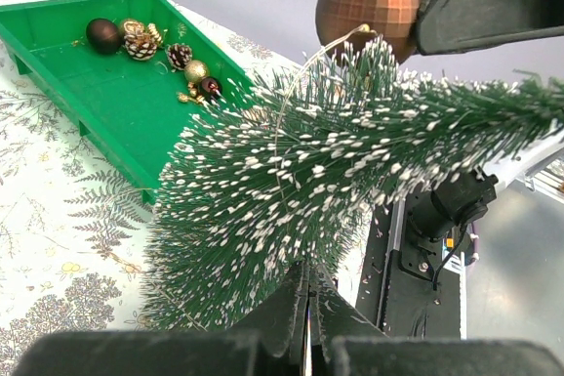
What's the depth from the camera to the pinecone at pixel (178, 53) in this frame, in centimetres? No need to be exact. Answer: 59
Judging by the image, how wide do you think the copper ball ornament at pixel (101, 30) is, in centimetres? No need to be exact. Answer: 4
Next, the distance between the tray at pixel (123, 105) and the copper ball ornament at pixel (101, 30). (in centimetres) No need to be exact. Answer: 12
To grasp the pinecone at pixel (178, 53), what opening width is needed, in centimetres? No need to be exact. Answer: 4
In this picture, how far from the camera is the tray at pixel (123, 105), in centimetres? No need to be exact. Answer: 53
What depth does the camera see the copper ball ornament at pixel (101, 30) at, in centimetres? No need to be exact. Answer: 54
